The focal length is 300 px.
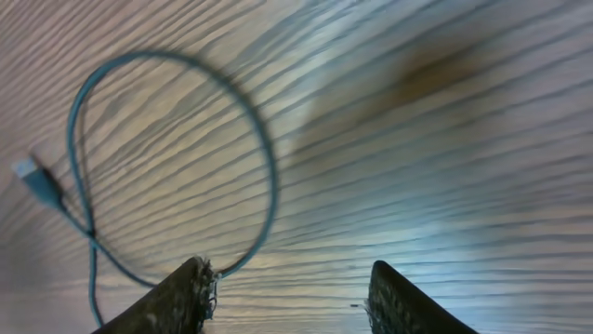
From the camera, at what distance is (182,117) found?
6.72 inches

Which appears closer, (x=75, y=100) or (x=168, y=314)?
(x=168, y=314)

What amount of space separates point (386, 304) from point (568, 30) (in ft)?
0.367

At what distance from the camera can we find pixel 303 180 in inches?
6.30

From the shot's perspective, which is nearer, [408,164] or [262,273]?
[408,164]

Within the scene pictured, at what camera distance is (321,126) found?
0.146 m

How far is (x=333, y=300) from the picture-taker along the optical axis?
0.185 m

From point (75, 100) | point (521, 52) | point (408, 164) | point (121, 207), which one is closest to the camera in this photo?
point (521, 52)

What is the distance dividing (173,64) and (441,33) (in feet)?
0.425

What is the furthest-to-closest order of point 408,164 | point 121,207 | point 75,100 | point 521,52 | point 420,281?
point 121,207 > point 75,100 > point 420,281 > point 408,164 > point 521,52

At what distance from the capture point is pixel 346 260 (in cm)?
17.0

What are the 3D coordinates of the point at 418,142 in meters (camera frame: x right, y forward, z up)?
(0.054, 0.134, 0.011)

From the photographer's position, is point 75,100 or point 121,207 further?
point 121,207

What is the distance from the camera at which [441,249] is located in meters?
0.149

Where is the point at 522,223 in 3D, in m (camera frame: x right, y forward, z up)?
(0.100, 0.132, -0.025)

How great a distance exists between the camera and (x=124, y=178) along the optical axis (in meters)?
0.205

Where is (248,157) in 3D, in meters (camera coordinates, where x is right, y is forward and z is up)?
(-0.026, 0.166, 0.005)

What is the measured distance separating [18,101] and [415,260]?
0.284 meters

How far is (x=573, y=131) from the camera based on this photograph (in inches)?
4.50

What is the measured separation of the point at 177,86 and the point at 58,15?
8.7 cm

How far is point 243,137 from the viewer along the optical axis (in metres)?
0.162
